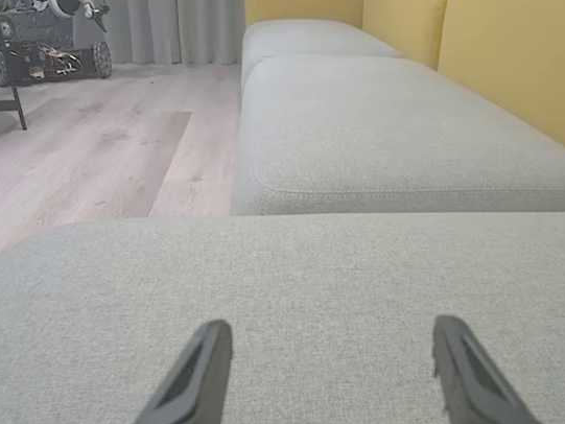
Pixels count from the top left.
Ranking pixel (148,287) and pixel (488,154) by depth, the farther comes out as pixel (488,154).
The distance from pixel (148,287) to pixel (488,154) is fifty-six centimetres.
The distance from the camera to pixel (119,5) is three hundred sixty-four centimetres.
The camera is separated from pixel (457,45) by one hundred forty-eight centimetres.
